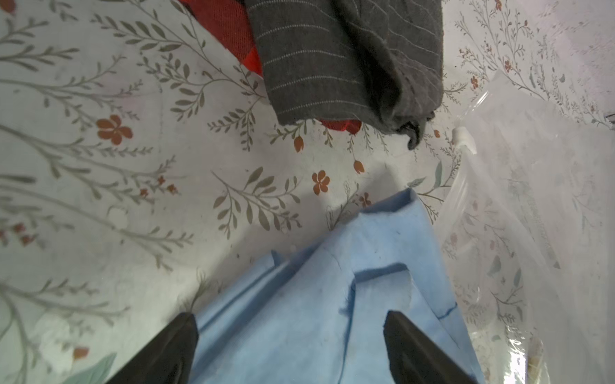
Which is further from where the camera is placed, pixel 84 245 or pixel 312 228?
pixel 312 228

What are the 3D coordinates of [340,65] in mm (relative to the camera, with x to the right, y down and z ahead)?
(16, -60, 118)

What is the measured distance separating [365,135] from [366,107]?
0.059 metres

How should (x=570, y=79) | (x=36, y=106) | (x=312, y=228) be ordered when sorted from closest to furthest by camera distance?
1. (x=36, y=106)
2. (x=312, y=228)
3. (x=570, y=79)

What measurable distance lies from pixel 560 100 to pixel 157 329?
53.9 centimetres

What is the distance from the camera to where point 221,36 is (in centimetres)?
12.0

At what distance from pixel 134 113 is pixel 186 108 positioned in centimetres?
2.5

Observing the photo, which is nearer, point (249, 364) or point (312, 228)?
point (249, 364)

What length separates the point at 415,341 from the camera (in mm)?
78

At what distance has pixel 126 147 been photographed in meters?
0.113

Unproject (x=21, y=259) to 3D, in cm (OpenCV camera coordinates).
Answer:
(-12.5, 2.8, 9.4)

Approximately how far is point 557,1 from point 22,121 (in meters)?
0.618

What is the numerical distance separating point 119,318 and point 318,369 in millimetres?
110

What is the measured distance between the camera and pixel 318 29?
111 millimetres

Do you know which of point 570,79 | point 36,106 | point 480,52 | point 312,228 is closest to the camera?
point 36,106

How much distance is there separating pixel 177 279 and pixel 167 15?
136mm

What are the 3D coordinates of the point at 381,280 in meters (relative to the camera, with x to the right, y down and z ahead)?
(0.052, 0.059, 0.166)

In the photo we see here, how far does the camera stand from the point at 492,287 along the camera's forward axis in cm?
26.1

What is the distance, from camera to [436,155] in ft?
0.739

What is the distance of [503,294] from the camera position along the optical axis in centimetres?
26.9

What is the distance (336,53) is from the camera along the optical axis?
117mm

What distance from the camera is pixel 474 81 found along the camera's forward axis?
259 mm

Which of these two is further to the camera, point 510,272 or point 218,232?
point 510,272
